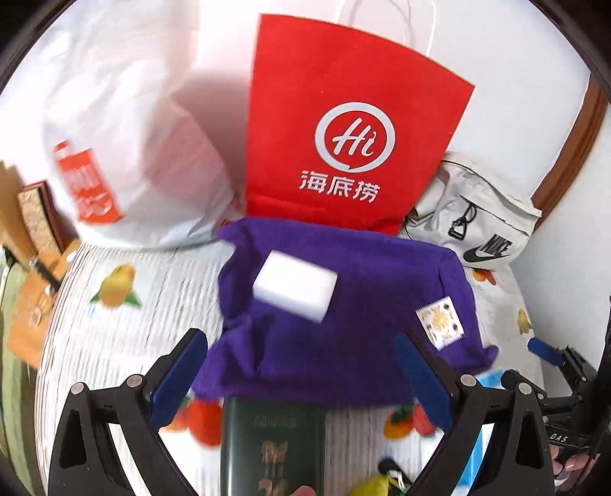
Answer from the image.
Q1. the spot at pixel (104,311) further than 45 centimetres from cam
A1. no

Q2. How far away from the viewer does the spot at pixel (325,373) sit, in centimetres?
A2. 22.3 centimetres, roughly.

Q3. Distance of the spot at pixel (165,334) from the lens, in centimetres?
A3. 21.4 centimetres, roughly.

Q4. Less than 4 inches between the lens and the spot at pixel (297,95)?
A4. no

